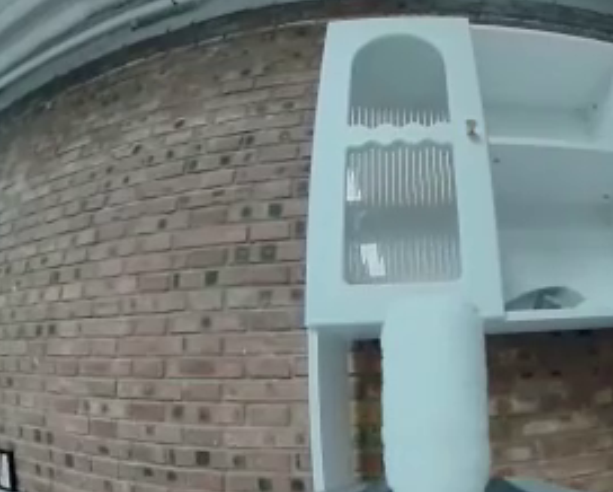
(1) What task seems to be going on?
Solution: Possibly moving a white roll
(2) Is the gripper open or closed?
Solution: Can't tell, its fingers are barely visible
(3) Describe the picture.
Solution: A pale rounded roll stands upright in front of a white cabinet with a glass-paned door and open shelves, against a brick wall.
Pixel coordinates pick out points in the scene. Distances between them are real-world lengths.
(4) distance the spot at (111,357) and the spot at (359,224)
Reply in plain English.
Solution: Best guess: 86 cm.
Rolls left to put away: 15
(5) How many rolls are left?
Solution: There are 15 rolls left to put away.
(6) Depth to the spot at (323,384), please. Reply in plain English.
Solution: Roughly 50 cm from the viewpoint.
